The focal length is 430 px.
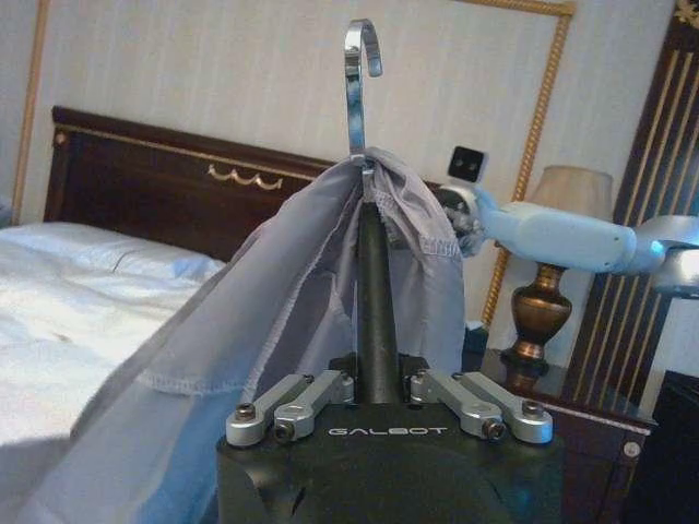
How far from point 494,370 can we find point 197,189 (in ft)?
4.75

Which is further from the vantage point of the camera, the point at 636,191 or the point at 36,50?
the point at 36,50

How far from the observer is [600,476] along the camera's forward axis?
1290 mm

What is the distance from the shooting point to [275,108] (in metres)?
1.91

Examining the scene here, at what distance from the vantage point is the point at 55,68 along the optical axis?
2050mm

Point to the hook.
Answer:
[355, 66]

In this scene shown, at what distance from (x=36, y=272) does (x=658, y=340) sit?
86.61 inches

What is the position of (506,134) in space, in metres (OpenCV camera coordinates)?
(0.641, -0.550, 1.773)

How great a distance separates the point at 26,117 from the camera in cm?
208.9

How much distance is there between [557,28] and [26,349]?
203.5cm

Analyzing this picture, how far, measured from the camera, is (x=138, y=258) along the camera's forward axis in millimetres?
1626

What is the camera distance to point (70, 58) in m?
2.03

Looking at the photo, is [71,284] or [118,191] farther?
[118,191]

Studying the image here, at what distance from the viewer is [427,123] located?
1818 millimetres

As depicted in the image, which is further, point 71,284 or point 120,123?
point 120,123

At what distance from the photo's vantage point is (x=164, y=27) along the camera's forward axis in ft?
6.42

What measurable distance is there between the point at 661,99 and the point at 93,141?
7.932 ft

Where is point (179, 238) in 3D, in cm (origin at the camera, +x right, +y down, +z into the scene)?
(-78.2, -13.3, 195.8)
